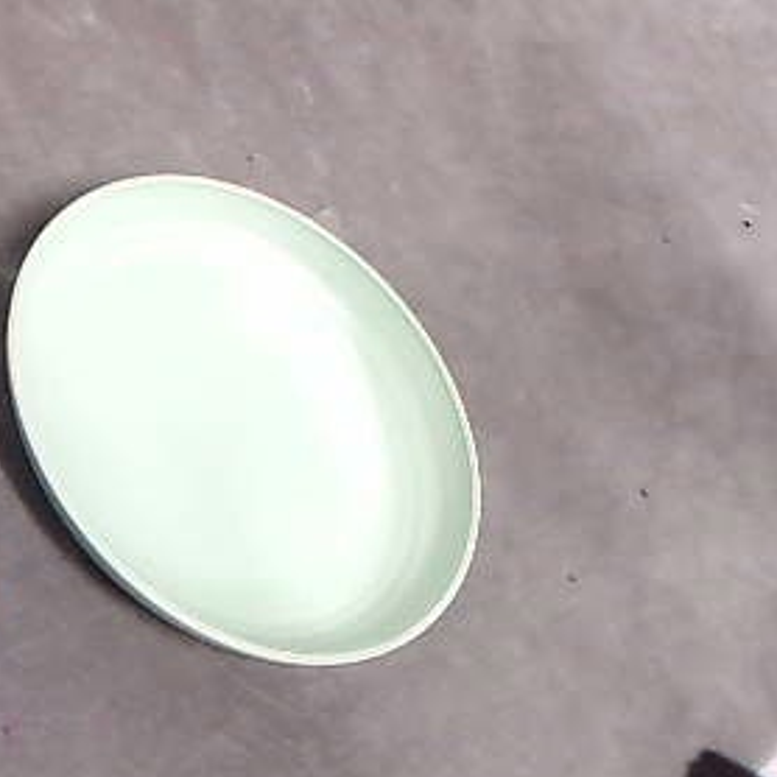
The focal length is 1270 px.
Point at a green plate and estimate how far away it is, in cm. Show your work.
Location: (241, 412)
Edge pixels: (59, 213), (423, 630)
Size in the image = sqrt((423 - 59)^2 + (630 - 213)^2) = 554 px
Actual size: about 19.8 cm
Distance from the camera = focal length * actual size / size in the image = 1270 * 19.8 / 554 = 45.4 cm
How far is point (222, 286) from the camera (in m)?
0.500
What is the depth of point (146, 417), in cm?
45.3
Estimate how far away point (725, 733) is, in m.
0.554
